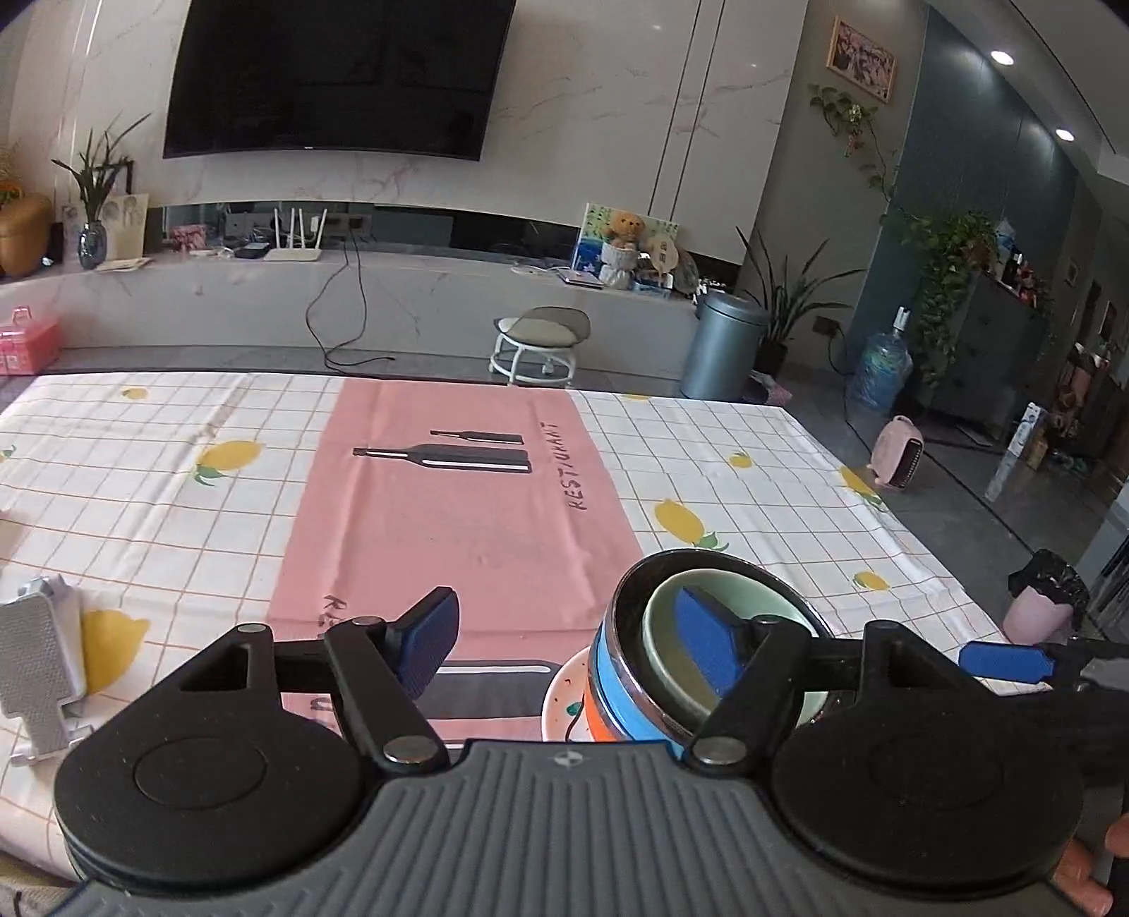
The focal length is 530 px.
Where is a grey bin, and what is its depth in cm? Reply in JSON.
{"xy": [731, 326], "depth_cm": 173.7}
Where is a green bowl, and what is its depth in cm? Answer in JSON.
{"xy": [746, 597], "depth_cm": 24.5}
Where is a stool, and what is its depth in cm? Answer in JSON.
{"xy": [547, 332], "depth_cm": 153.4}
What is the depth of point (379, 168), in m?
1.57
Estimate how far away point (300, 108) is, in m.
1.30
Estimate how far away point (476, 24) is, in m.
1.27
